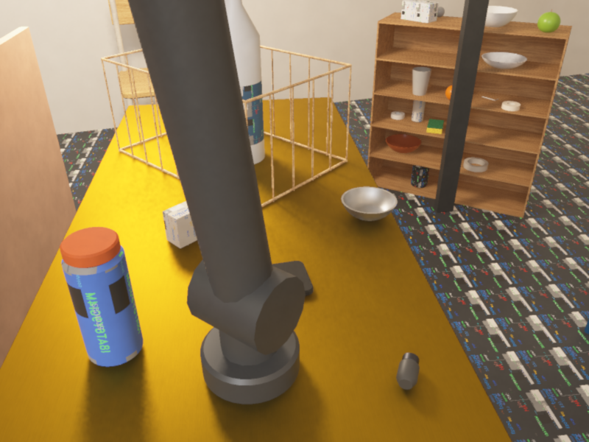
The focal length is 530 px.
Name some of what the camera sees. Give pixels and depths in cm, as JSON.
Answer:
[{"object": "jar", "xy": [101, 295], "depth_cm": 52.4}, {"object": "plug", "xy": [408, 370], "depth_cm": 54.3}, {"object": "bowl", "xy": [369, 202], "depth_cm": 87.6}]

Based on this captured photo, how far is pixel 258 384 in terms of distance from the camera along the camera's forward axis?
517mm

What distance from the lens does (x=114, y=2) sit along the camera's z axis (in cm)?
253.6

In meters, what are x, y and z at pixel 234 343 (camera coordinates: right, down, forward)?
(-0.059, 0.121, 0.521)

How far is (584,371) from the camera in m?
1.559

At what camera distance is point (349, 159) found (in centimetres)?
103.9

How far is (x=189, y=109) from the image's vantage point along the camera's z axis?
363mm

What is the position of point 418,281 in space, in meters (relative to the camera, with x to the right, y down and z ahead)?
(0.166, 0.081, 0.704)

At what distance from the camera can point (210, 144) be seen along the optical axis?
0.382 metres

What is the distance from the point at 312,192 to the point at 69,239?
1.564ft

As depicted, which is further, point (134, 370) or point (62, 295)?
point (62, 295)

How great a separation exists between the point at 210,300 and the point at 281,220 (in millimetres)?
355

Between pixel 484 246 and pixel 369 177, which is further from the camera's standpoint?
pixel 484 246

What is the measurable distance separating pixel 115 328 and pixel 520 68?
2061 millimetres

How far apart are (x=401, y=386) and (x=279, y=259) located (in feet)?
0.888

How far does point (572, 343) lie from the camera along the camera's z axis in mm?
1657

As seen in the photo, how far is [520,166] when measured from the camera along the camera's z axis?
2399mm
